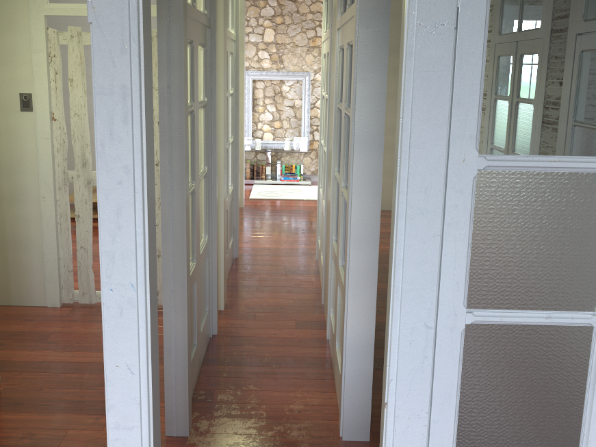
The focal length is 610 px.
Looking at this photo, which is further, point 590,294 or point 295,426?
point 295,426

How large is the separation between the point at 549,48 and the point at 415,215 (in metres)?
0.54

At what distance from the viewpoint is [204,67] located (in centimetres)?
369

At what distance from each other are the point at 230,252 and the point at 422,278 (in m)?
4.02

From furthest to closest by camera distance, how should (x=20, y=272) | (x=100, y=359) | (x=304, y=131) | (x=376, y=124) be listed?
(x=304, y=131)
(x=20, y=272)
(x=100, y=359)
(x=376, y=124)

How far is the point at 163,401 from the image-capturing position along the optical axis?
135 inches

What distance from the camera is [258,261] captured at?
19.3 ft

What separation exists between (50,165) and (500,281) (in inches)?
144

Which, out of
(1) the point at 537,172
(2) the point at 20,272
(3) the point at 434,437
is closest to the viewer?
(1) the point at 537,172

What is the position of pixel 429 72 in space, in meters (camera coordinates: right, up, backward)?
(0.33, 0.38, -1.52)

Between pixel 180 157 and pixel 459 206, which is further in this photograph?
pixel 180 157

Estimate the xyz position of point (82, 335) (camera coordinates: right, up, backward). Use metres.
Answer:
(-1.50, -0.77, -4.22)

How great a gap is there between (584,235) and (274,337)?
2878 mm

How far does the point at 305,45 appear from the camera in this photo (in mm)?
9598

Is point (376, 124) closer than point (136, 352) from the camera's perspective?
No

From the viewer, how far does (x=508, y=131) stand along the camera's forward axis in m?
1.59

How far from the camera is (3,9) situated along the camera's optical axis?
413 cm

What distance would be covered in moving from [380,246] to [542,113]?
4.97m

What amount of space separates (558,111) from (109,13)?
46.3 inches

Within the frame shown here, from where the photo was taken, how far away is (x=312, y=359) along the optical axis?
13.1 ft

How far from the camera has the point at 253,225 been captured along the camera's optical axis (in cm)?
723

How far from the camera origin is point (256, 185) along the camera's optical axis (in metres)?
9.58

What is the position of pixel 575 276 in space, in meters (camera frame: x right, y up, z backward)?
(0.76, -0.14, -1.69)
